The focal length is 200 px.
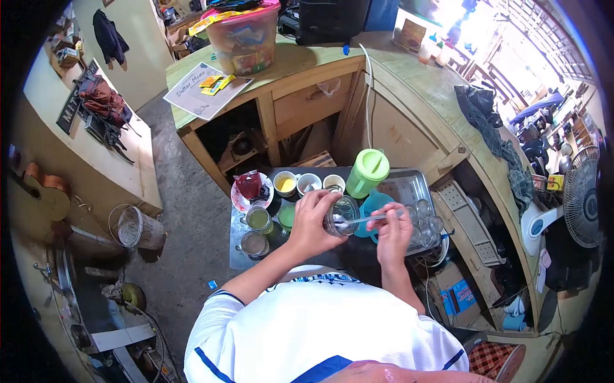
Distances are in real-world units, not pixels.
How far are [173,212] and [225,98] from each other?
1.442 meters

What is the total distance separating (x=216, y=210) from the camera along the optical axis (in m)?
1.499

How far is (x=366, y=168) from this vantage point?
0.578 metres

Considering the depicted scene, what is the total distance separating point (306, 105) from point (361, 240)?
0.585 metres

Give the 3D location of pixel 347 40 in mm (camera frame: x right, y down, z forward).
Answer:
(167, -678, 719)

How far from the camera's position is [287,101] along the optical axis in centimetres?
70.0

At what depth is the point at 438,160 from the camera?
27.16 inches

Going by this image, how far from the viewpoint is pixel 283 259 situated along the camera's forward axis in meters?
0.347

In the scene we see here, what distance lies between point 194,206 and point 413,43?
194.4 cm

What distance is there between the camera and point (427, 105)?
0.604 m

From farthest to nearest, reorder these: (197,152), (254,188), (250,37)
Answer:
(254,188)
(197,152)
(250,37)

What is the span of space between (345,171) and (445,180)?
48.7 centimetres

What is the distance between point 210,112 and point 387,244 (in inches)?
22.38

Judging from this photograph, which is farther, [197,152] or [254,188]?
[254,188]

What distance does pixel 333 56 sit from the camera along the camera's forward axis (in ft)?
2.168

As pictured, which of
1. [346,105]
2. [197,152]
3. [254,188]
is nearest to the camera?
[197,152]

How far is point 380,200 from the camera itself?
1.831ft

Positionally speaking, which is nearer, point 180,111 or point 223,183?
point 180,111

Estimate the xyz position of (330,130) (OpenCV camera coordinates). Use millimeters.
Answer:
(132, -384, 1317)

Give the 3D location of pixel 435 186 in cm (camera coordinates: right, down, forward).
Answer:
(59.9, -0.2, 81.3)

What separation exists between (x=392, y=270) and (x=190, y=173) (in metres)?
1.843

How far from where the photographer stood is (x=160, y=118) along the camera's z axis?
2.096 m

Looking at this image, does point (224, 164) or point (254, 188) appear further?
point (224, 164)
